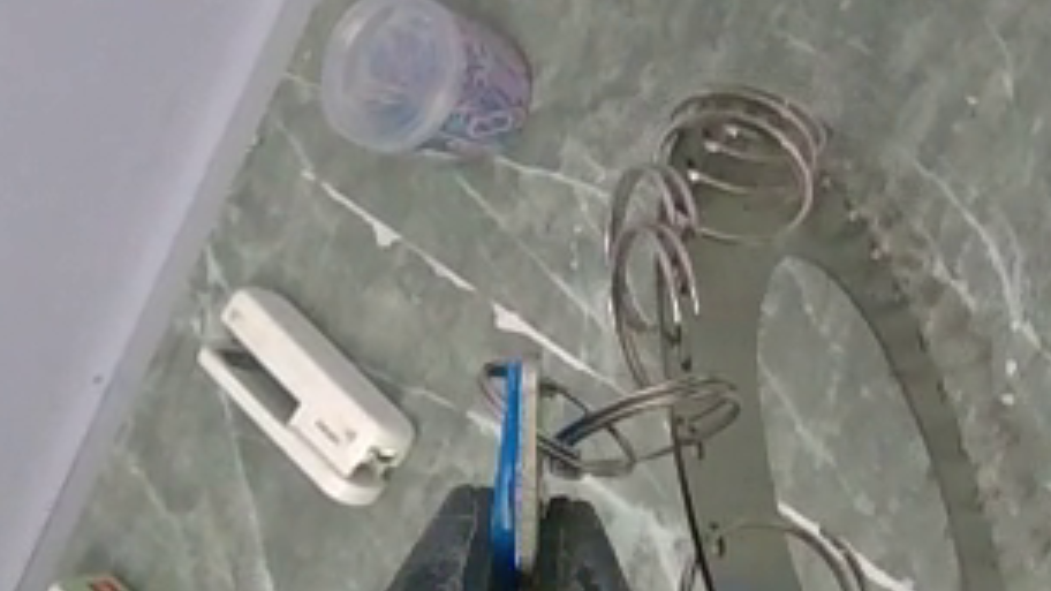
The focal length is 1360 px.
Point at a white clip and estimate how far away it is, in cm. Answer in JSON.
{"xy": [271, 364], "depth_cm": 54.8}
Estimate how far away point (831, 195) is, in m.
0.458
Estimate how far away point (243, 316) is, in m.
0.559
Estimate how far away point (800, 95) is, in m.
0.468
